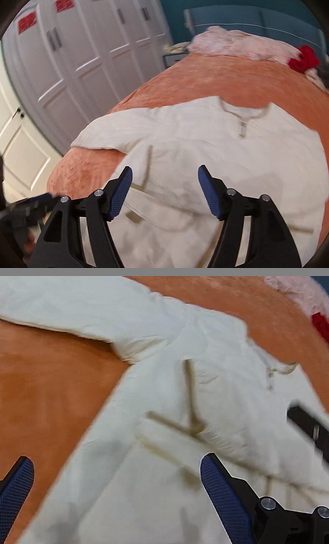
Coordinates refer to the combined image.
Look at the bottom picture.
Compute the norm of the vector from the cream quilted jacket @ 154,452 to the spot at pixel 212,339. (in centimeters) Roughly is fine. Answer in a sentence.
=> Going straight from the cream quilted jacket @ 154,452 to the spot at pixel 212,339 covers 25cm.
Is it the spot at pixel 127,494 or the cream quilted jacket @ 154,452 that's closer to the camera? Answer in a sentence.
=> Of the spot at pixel 127,494 and the cream quilted jacket @ 154,452, the one in front from the camera's view is the spot at pixel 127,494.
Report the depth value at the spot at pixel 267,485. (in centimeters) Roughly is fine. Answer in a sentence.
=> The depth of the spot at pixel 267,485 is 29cm.
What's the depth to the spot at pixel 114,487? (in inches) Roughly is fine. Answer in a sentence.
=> Measured from the camera, the spot at pixel 114,487 is 8in away.
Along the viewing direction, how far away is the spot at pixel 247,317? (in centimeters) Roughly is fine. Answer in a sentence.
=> The spot at pixel 247,317 appears at a camera distance of 57cm.
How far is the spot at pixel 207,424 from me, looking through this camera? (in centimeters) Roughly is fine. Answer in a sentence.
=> The range from the camera to the spot at pixel 207,424 is 29cm.
